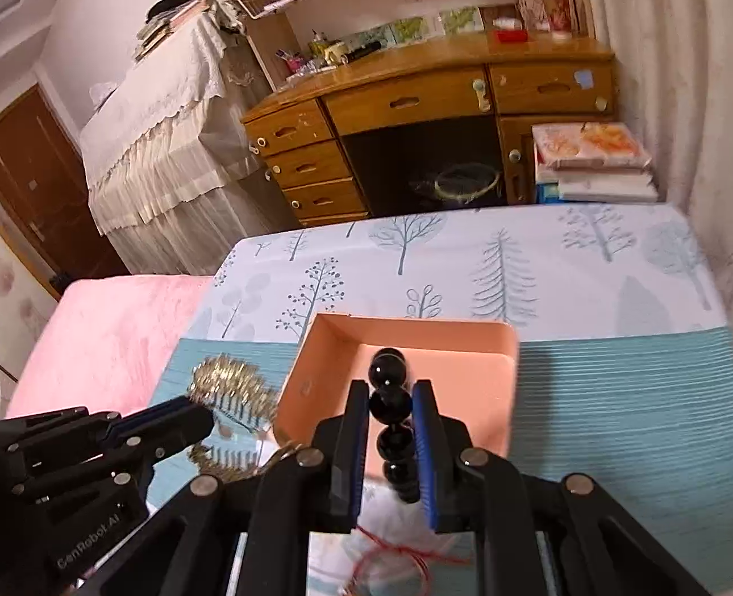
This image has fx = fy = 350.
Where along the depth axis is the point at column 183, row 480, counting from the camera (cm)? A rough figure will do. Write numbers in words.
Thirty centimetres

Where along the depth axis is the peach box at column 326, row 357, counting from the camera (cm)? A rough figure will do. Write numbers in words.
Thirty-two centimetres

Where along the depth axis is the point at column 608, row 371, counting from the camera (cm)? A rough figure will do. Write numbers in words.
Twenty-three centimetres

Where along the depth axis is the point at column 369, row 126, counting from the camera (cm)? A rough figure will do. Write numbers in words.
Ninety-seven centimetres

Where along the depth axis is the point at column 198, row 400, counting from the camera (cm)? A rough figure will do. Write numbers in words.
Sixteen centimetres

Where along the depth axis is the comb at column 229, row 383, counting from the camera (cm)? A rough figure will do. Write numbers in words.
Fifteen centimetres

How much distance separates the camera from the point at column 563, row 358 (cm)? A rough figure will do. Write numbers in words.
Twenty-five centimetres

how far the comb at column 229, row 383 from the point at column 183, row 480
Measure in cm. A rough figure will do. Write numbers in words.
Twenty-six centimetres

